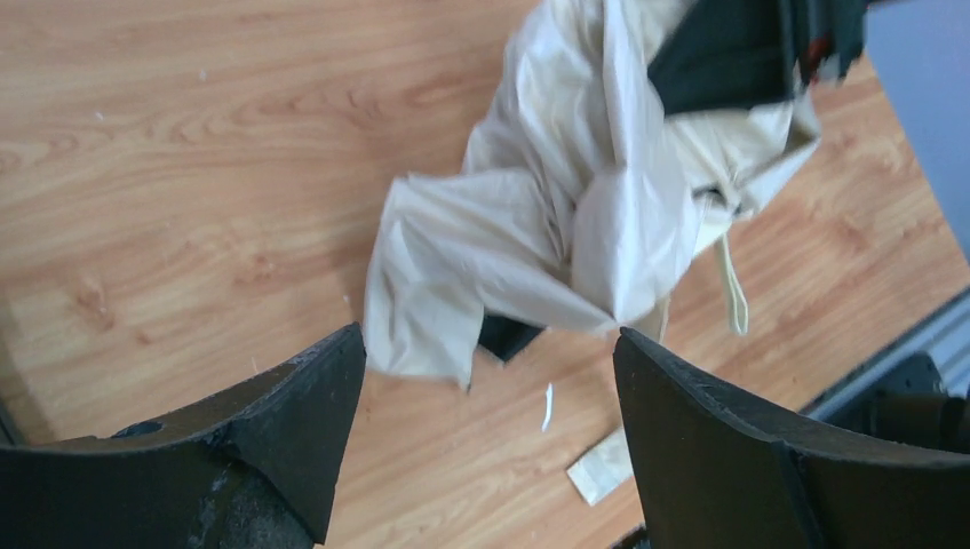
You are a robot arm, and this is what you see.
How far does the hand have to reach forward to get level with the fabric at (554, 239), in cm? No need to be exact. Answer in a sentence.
The along-axis distance from the fingertips to the fabric at (554, 239) works out to 8 cm.
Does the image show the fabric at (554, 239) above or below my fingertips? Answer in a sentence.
The fabric at (554, 239) appears above the fingertips in the image.
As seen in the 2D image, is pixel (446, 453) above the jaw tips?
No.
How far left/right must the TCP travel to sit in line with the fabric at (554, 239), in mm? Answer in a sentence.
The side offset from the fingertips to the fabric at (554, 239) works out to 30 mm right.
